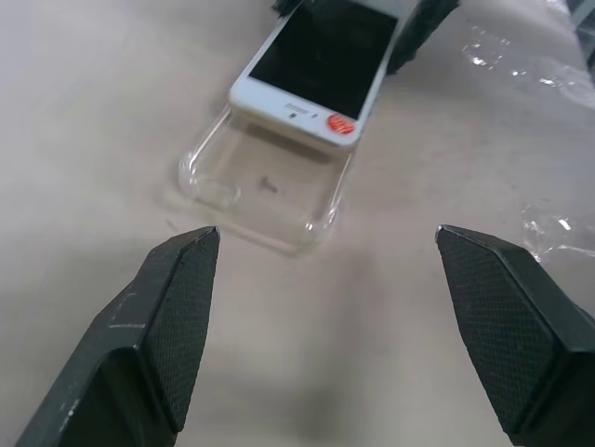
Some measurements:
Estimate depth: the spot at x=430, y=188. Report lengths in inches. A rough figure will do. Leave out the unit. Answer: 6
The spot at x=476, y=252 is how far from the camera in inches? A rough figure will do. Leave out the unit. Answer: 3
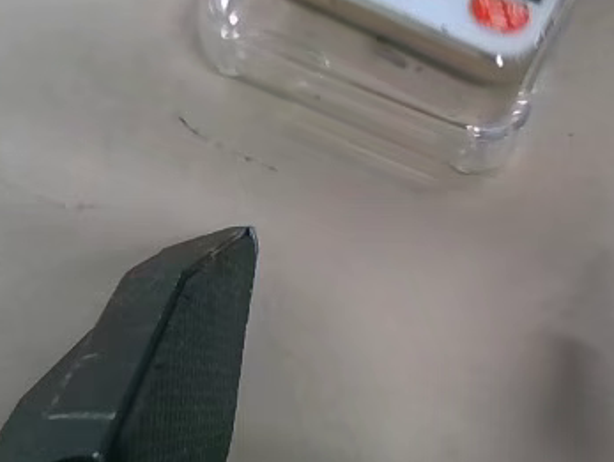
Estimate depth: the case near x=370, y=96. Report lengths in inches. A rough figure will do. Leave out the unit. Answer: 5
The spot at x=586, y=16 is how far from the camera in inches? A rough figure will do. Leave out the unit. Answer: 5
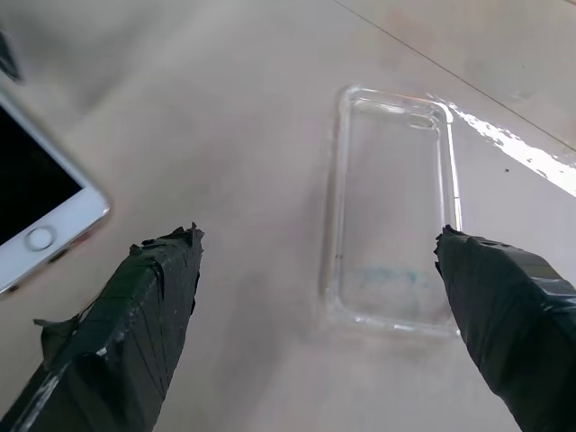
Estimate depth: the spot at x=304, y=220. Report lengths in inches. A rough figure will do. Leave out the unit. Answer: 6
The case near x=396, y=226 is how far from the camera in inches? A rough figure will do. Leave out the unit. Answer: 7
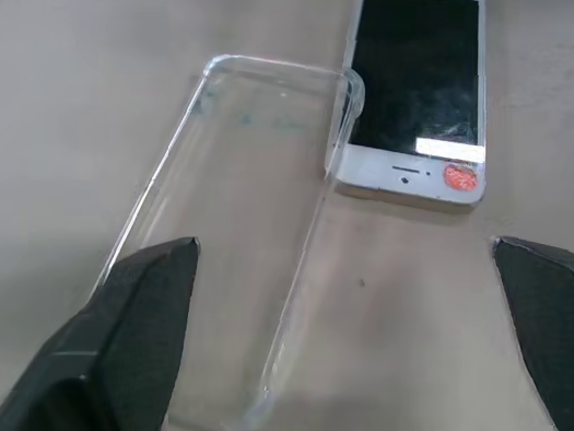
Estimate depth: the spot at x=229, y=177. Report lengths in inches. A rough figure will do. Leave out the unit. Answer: 6
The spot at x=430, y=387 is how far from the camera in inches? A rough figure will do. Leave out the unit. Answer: 4
